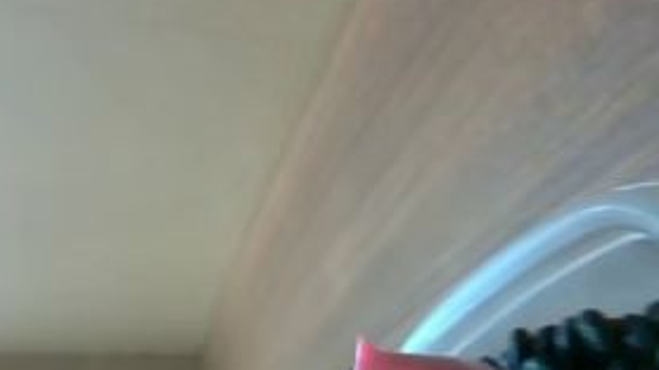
The image puts pixel (278, 337) at a depth of 71.2 cm.
Looking through the camera, pixel (143, 195) is about 76.6 cm away.
Relative to the camera, pixel (586, 160) sits at a depth of 27.3 cm.
